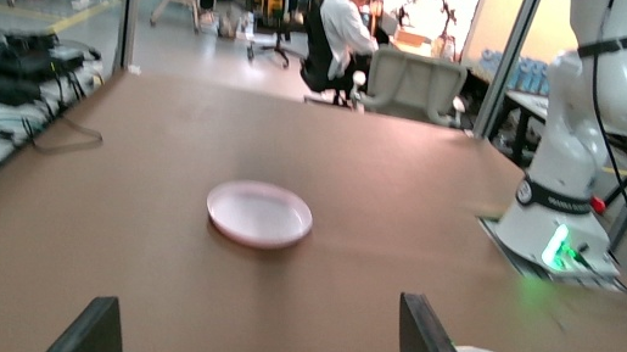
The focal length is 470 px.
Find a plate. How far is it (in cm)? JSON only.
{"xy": [262, 216], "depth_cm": 82.7}
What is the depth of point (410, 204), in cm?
102.4
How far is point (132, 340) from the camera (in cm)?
54.1
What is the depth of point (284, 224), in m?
0.817
